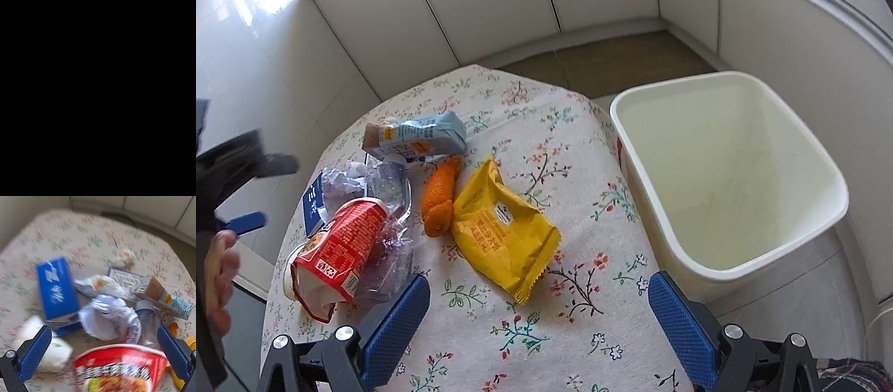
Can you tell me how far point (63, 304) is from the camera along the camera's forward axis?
0.645 feet

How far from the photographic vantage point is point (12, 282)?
241 mm

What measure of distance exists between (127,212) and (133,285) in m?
0.754

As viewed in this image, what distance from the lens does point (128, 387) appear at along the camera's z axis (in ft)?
0.370

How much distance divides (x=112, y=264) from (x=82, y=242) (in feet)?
0.317

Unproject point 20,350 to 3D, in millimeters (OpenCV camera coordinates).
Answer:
(-53, 38, 71)

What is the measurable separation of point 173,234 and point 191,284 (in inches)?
26.59

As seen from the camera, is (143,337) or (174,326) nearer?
(143,337)

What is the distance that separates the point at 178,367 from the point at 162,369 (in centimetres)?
10.0

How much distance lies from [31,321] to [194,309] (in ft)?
1.190

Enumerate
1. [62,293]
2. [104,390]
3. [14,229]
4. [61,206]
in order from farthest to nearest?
[61,206]
[14,229]
[62,293]
[104,390]

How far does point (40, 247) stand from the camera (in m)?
0.285

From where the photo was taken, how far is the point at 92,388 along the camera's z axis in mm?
123

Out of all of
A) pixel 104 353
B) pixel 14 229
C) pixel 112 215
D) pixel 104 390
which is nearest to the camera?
pixel 104 390

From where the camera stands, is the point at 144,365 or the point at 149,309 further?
the point at 149,309

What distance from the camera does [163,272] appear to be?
1.000ft

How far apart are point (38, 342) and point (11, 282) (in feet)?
0.729

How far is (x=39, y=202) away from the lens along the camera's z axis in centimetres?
49.3

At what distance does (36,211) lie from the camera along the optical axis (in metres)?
0.512

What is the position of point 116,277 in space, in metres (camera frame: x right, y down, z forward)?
(0.037, -0.032, 0.252)

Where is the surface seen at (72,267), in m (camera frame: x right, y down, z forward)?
(-0.054, -0.056, 0.268)

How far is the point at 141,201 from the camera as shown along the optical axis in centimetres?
65.1

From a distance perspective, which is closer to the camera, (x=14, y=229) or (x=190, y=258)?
(x=14, y=229)
